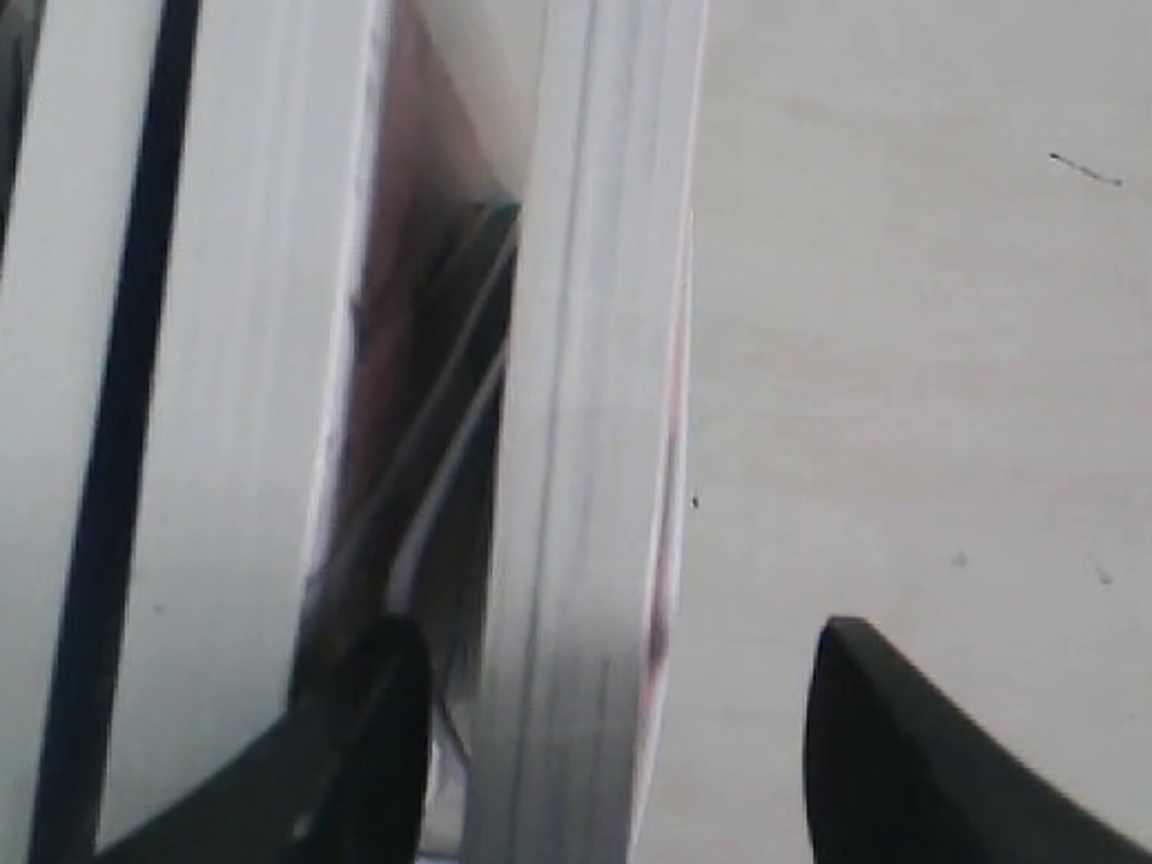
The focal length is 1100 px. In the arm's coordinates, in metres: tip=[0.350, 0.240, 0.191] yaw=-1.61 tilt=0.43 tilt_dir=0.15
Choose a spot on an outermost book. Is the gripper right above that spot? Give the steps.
Outermost book: at (591, 364)
Spot straight below the gripper: (624, 697)
Offset right in the picture: about -0.002 m
Offset up in the picture: about 0.036 m
Picture right, in the arm's axes = (cos(yaw), sin(yaw)) = (cos(-1.61), sin(-1.61)) = (-0.039, -0.999)
Picture up, in the arm's axes = (-sin(yaw), cos(yaw)) = (0.999, -0.039)
Move = offset right * picture right + offset up * picture up = -0.002 * (-0.039, -0.999) + 0.036 * (0.999, -0.039) = (0.036, 0.001) m
Goal = tip + move = (0.350, 0.240) + (0.036, 0.001) = (0.386, 0.241) m
Length of the move = sqrt(0.036^2 + 0.001^2) = 0.036 m
Lined up (within 0.02 m)? 0.036 >= 0.02, so no
